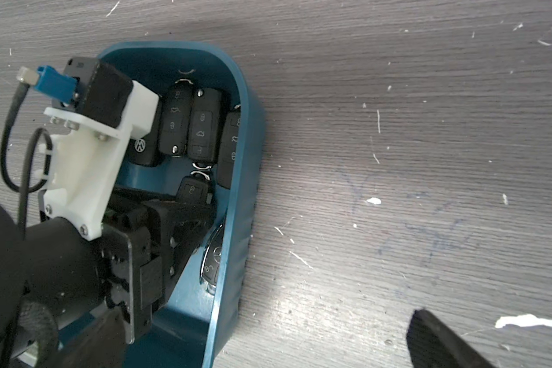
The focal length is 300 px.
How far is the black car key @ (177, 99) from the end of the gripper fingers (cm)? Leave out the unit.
21.7

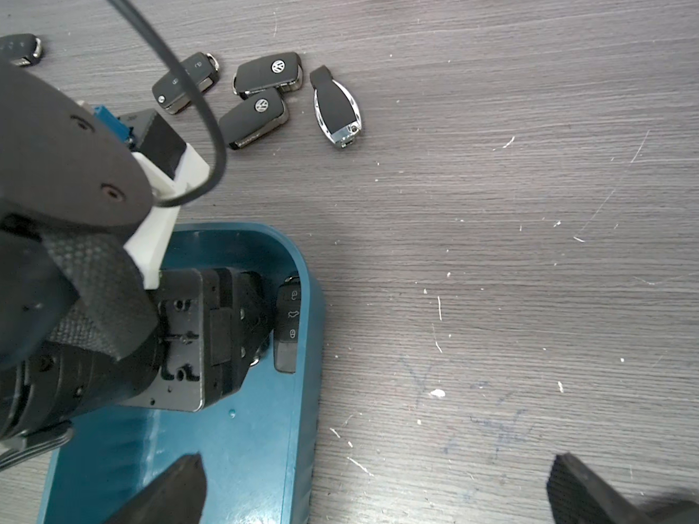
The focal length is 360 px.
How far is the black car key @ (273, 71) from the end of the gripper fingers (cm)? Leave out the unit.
33.8

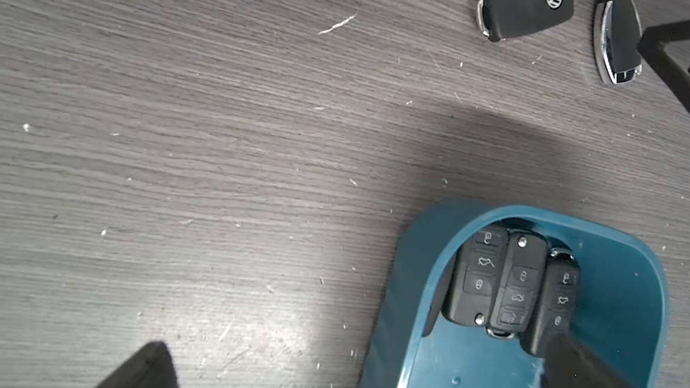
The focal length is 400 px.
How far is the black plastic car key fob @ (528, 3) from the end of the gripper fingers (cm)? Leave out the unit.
22.8

